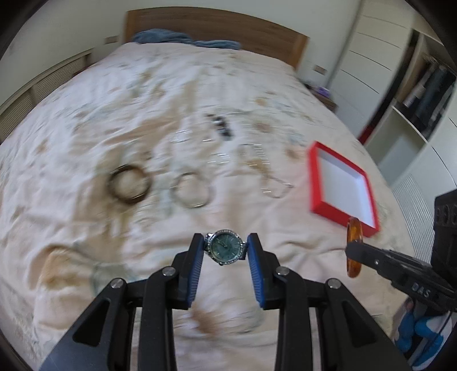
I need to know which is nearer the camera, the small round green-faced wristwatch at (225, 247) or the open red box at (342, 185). the small round green-faced wristwatch
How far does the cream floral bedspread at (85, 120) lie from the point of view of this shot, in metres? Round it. 0.31 metres
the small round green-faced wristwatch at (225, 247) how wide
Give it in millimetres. 26 millimetres
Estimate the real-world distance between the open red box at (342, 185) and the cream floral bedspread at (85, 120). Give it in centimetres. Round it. 69 centimetres
